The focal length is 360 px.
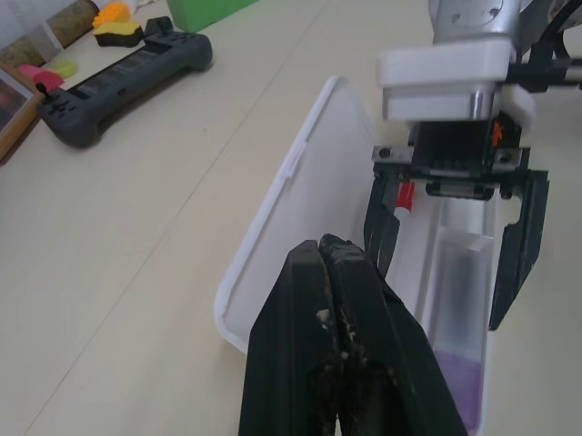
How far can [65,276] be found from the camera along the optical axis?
0.949 ft

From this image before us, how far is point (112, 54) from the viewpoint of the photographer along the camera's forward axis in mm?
521

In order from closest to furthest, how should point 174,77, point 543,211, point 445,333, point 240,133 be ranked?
point 543,211 < point 445,333 < point 240,133 < point 174,77

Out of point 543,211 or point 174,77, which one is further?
point 174,77

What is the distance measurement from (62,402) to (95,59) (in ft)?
1.57

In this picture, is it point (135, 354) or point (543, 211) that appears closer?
point (543, 211)

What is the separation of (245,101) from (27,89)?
0.27m

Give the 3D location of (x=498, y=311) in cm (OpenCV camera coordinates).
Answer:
(9.8, 4.3, 16.7)

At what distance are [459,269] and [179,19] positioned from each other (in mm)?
522

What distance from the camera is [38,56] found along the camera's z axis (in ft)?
1.66

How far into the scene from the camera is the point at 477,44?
0.12 meters

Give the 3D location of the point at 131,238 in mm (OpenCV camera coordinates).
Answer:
(-135, 16, 304)

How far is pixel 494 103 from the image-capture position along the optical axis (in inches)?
5.40

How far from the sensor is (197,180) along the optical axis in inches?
13.23

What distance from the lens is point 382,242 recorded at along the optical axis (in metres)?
0.20

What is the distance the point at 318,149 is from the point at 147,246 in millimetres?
167

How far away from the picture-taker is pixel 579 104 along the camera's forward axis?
0.33 m

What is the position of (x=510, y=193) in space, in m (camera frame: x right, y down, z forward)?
(0.112, -0.014, 0.181)

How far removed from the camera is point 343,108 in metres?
0.25

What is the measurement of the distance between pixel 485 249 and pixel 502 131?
0.363ft

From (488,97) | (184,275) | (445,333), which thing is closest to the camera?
(488,97)

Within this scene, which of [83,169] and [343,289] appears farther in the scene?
[83,169]

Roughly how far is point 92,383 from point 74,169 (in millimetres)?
233
